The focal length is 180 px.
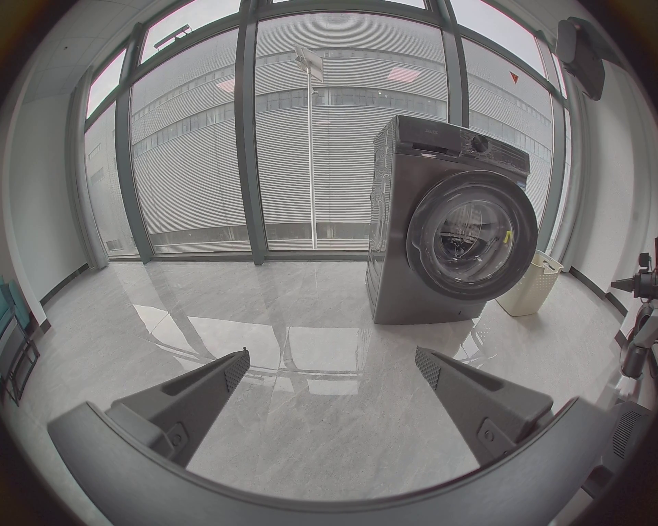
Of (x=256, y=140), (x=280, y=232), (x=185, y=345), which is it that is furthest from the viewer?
(x=280, y=232)

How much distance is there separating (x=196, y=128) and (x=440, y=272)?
6.044 feet

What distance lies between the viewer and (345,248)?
1.437 metres

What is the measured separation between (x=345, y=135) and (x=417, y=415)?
4.916 ft

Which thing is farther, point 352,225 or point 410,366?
point 352,225

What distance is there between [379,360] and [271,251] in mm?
1176

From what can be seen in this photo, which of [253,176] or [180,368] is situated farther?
[253,176]

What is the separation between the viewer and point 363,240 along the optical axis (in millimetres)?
1395

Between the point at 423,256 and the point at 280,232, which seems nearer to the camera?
the point at 423,256

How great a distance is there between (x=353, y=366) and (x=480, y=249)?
2.285 ft

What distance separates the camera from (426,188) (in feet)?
1.641

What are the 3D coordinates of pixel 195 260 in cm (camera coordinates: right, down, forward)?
(-123.7, -1.4, 141.2)

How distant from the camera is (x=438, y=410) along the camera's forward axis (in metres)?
0.424

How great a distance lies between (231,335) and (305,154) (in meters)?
1.192

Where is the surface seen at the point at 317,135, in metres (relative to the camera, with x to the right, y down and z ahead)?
(-0.076, -0.857, 1.045)

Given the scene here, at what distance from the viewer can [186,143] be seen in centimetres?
100.2

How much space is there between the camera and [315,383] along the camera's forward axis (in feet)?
1.821

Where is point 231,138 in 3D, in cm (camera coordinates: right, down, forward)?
(-69.8, -88.3, 101.7)

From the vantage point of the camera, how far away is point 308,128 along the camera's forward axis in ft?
3.363

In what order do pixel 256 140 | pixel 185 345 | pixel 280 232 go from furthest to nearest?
pixel 280 232, pixel 256 140, pixel 185 345

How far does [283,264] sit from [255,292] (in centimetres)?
38.4

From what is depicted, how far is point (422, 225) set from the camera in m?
0.545

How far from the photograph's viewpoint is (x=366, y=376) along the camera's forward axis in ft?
1.887
